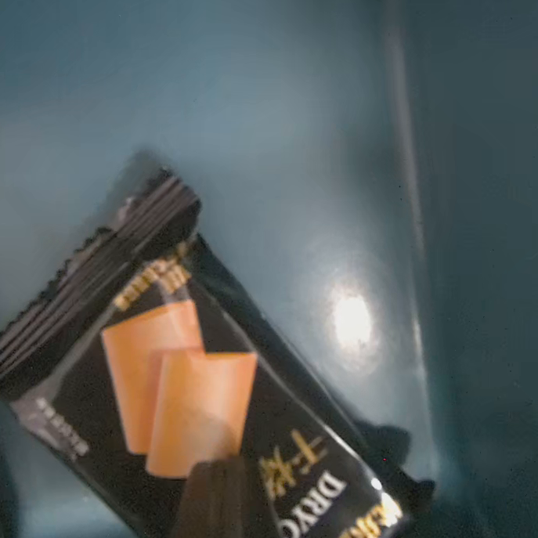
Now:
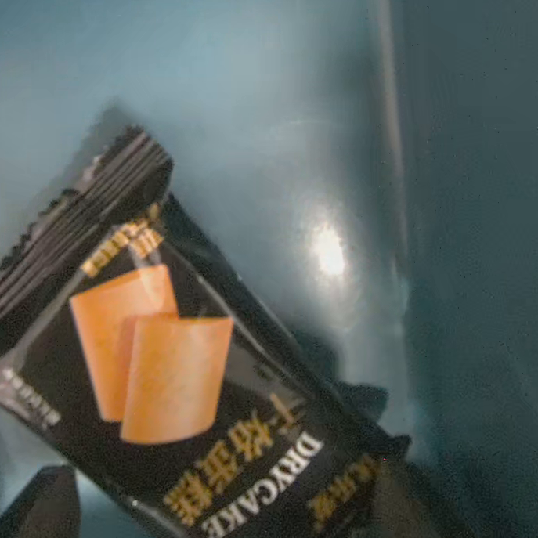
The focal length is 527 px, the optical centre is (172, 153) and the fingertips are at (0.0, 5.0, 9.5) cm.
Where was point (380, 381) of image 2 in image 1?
[403, 424]
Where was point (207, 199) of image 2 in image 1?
[234, 240]
